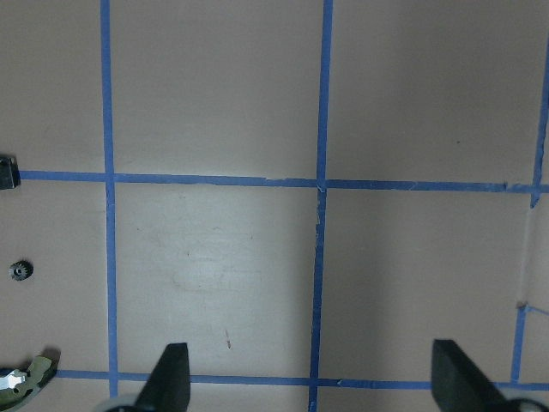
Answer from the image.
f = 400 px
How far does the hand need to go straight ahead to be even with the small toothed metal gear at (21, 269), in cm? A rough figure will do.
29
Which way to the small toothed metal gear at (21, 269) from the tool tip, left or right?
left
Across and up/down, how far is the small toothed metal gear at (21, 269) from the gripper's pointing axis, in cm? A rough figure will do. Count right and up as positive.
-31, -5
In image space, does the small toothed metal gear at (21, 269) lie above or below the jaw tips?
above
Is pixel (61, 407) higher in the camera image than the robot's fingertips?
no
